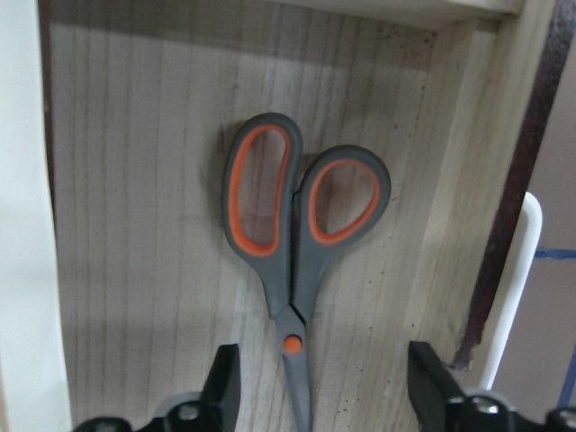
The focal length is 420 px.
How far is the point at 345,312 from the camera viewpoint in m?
0.229

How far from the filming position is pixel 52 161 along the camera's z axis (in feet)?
0.655

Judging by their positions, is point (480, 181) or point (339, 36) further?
point (339, 36)

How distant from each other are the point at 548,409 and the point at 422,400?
34.1 cm

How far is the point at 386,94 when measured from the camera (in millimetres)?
197

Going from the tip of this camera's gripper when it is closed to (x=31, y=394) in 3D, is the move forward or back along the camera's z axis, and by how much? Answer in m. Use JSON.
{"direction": "back", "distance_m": 0.041}

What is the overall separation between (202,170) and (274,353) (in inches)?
4.30

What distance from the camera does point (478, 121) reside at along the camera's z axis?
16.2 centimetres

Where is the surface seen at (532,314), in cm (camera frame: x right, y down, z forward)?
(21.1, 8.5, 36.4)

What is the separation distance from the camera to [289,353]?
0.746 ft

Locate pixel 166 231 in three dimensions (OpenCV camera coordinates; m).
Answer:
(-0.063, 0.007, 0.211)

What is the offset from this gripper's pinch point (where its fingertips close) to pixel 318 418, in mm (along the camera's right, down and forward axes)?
(4, 62, 87)

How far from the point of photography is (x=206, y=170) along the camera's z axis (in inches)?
8.00

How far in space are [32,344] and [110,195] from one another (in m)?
0.100

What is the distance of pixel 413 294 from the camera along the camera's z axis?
0.191 m

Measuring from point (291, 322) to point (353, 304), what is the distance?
35 mm

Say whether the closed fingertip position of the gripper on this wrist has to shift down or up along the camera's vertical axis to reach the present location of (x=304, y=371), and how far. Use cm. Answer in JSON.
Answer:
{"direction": "down", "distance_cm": 2.8}

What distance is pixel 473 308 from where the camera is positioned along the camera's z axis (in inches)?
6.15

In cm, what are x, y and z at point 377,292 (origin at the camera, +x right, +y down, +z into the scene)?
(4.7, 4.0, 22.6)

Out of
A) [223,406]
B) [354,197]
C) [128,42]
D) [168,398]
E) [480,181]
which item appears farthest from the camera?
[168,398]

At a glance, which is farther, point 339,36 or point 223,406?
point 339,36

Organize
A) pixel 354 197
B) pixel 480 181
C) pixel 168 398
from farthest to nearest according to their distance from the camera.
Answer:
1. pixel 168 398
2. pixel 354 197
3. pixel 480 181

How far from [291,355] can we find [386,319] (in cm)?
5.5

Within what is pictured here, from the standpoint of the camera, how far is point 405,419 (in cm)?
19.6

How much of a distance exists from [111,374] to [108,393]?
0.043ft

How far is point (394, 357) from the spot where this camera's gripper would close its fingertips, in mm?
62

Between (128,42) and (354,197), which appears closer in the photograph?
(128,42)
